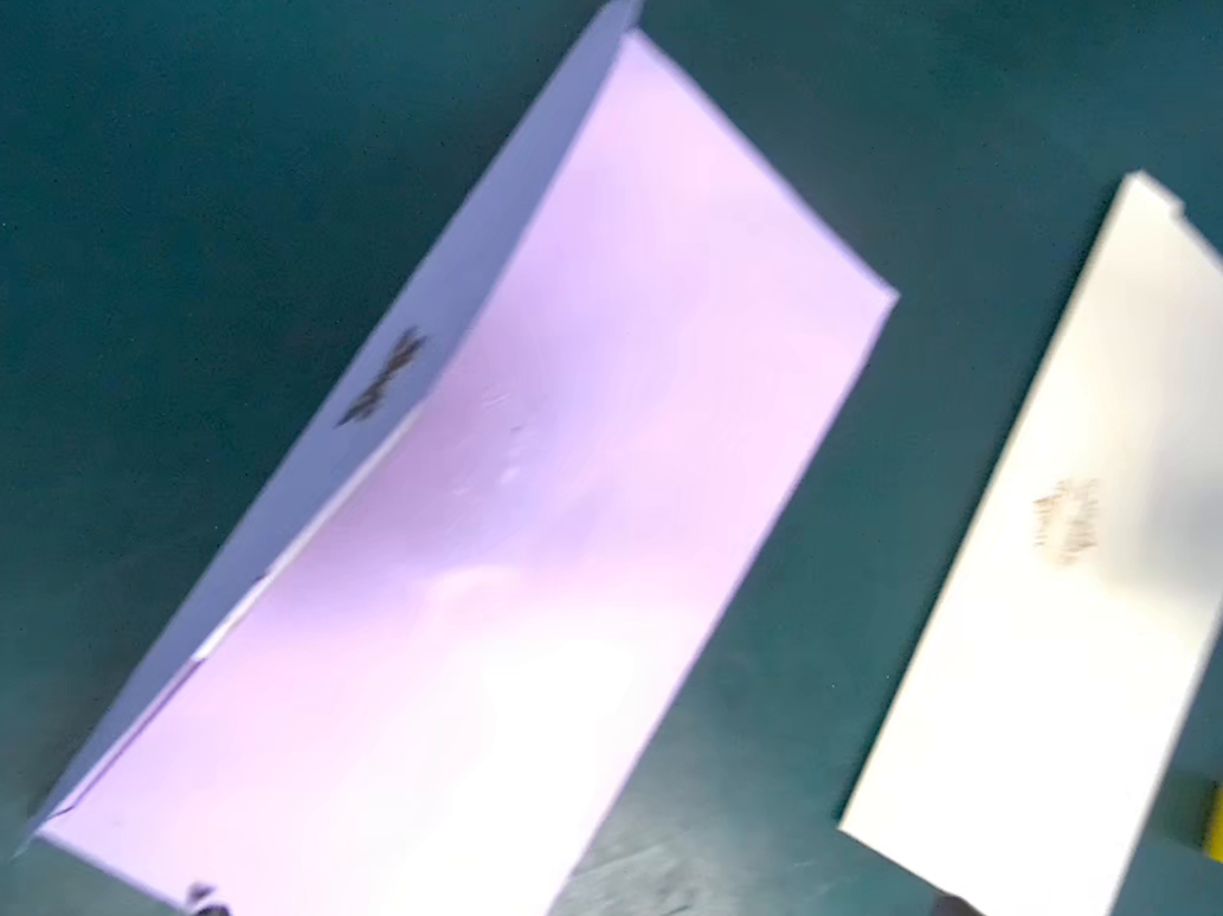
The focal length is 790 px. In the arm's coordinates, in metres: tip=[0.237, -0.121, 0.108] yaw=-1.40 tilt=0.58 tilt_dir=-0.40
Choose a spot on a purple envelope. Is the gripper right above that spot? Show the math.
Purple envelope: at (362, 749)
Going straight down, the gripper lands at: (444, 684)
Error right in the image: about -0.018 m
Error up in the image: about -0.012 m
Image right, in the arm's axes = (cos(yaw), sin(yaw)) = (cos(-1.40), sin(-1.40)) = (0.170, -0.985)
Image up, in the arm's axes = (-sin(yaw), cos(yaw)) = (0.985, 0.170)
Move = error right * image right + error up * image up = -0.018 * (0.170, -0.985) + (-0.012) * (0.985, 0.170) = (-0.015, 0.016) m
Target = tip + move = (0.237, -0.121) + (-0.015, 0.016) = (0.222, -0.105) m
Distance to move = sqrt((-0.015)^2 + 0.016^2) = 0.022 m
Lined up (within 0.02 m)? 0.022 >= 0.02, so no
